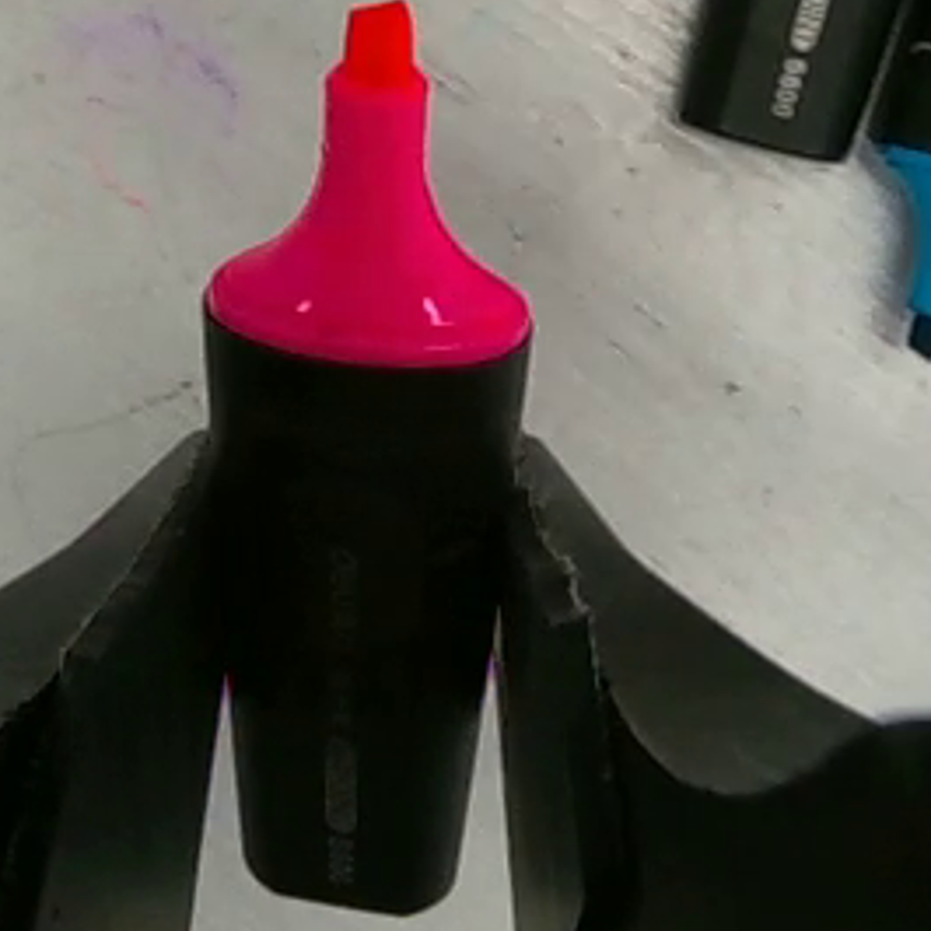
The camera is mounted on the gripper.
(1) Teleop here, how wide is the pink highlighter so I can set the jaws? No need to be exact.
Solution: 1 in.
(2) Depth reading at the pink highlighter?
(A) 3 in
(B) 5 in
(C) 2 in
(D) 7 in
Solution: B
